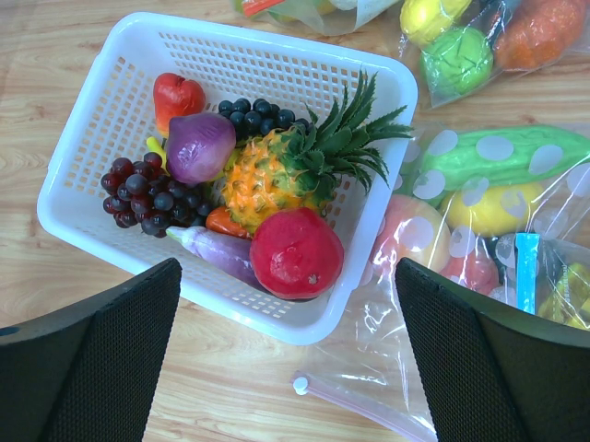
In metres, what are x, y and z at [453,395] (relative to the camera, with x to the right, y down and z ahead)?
(0.046, 0.050, 0.100)

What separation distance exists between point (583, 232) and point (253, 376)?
13.78 inches

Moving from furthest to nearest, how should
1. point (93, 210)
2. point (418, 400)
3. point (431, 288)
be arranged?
point (93, 210)
point (418, 400)
point (431, 288)

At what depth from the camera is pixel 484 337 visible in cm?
8.3

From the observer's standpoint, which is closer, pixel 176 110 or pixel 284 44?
pixel 284 44

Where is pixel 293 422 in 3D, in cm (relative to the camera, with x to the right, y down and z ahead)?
(0.3, 21.9, 38.1)

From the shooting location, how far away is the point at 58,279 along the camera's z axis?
487mm

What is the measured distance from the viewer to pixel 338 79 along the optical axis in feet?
1.149

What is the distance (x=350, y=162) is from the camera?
0.302 m

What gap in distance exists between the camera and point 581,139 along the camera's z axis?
0.271 m

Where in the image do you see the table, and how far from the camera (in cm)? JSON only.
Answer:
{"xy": [230, 405], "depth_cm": 40.0}

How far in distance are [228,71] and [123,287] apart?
359 mm

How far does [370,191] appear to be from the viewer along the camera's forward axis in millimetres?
299

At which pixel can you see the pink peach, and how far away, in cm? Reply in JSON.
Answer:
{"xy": [410, 230], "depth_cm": 28.1}

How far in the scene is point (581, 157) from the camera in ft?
0.890

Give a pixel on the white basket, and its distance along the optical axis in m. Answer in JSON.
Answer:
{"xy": [111, 110], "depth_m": 0.415}

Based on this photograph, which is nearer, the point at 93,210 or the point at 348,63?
the point at 348,63

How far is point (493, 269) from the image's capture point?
0.281 meters

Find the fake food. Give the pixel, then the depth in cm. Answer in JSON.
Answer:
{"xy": [470, 207], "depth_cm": 27.9}

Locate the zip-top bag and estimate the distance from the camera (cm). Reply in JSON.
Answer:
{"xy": [392, 322], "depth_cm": 37.2}

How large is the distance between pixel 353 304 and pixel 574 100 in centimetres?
31.3

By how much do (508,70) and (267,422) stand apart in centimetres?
44.7

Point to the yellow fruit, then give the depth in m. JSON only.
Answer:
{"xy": [498, 212], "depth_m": 0.281}
